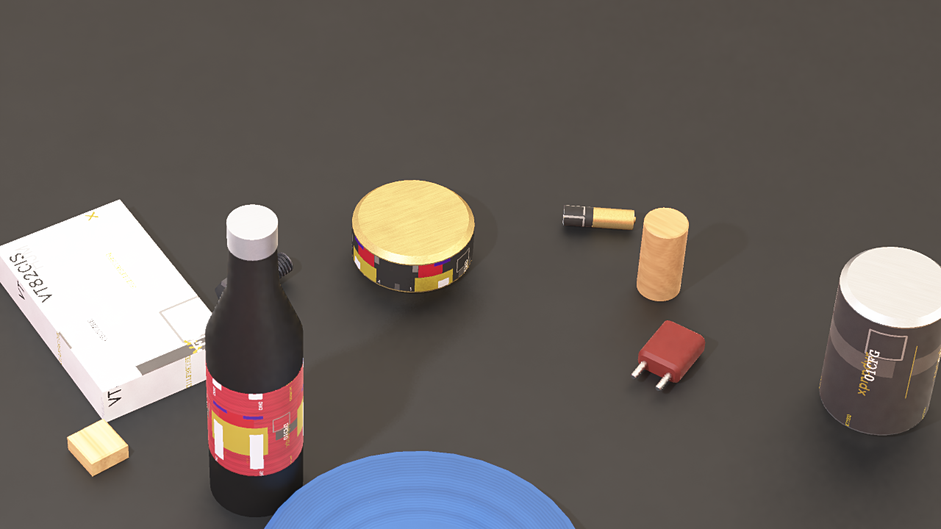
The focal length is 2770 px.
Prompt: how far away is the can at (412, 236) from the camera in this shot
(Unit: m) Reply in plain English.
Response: Its depth is about 1.91 m.

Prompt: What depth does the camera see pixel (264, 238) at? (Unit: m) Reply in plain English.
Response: 1.62 m.

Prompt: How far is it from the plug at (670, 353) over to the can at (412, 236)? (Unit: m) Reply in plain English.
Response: 0.20 m or so.

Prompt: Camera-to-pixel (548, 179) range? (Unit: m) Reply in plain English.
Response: About 2.01 m.

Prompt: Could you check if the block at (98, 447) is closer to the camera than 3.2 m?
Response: Yes.

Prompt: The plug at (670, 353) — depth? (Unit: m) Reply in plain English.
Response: That's 1.86 m.

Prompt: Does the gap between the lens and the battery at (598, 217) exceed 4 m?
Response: No.

